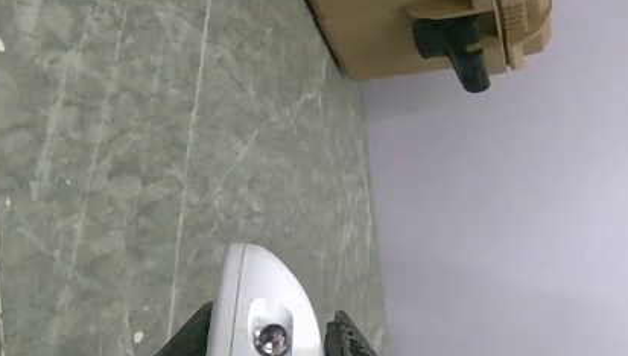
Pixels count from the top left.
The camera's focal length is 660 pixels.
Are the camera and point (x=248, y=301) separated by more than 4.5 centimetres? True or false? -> True.
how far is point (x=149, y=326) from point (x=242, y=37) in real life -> About 24.7 centimetres.
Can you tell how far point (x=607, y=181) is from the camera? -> About 74.6 centimetres.
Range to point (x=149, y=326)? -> About 31.9 centimetres.
